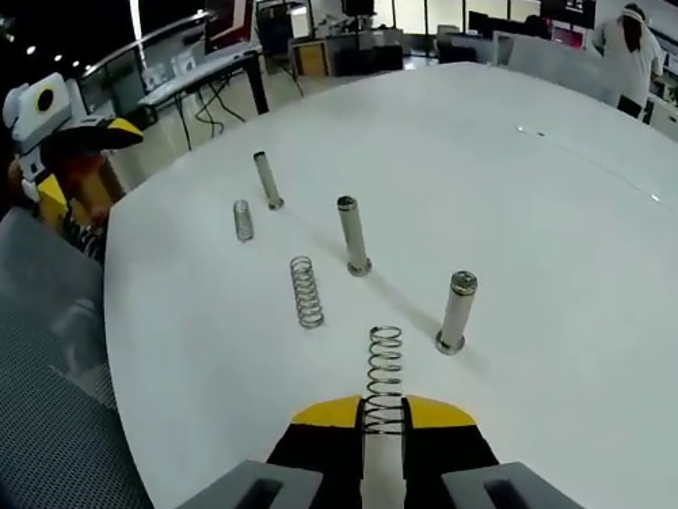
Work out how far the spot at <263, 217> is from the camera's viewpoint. around 0.276 m
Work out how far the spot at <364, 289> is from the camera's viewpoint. around 0.192 m
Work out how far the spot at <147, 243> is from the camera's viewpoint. around 0.301 m
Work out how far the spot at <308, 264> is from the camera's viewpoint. around 0.219 m
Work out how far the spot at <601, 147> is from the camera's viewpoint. around 0.302 m
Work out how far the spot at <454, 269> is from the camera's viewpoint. around 0.189 m
